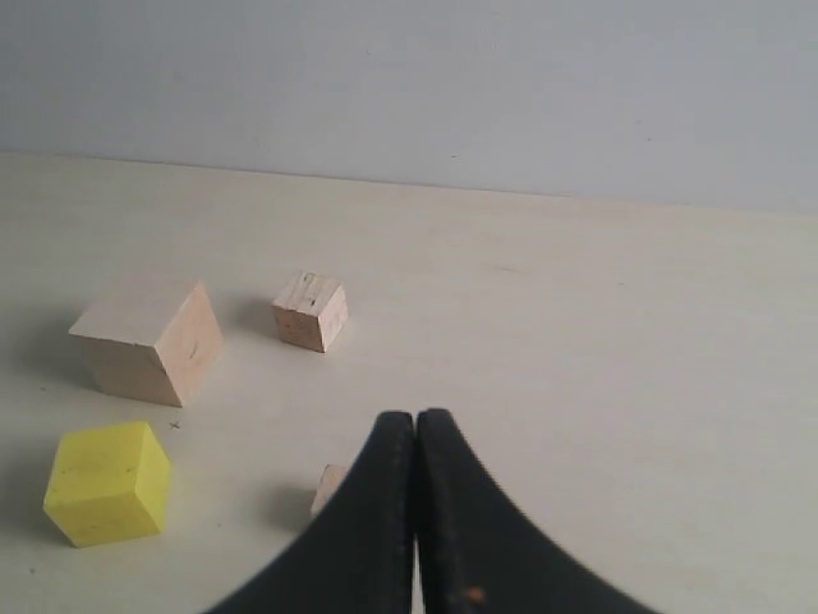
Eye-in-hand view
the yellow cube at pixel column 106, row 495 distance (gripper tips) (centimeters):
38
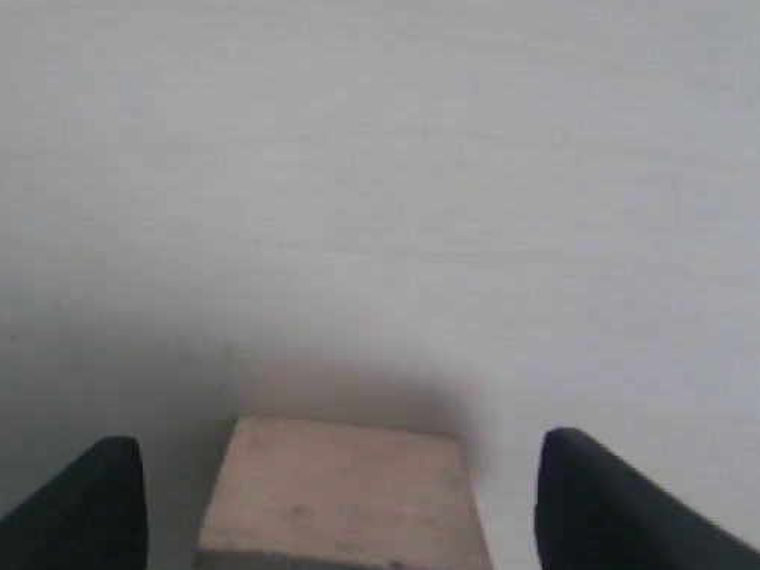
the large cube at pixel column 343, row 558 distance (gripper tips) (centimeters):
2
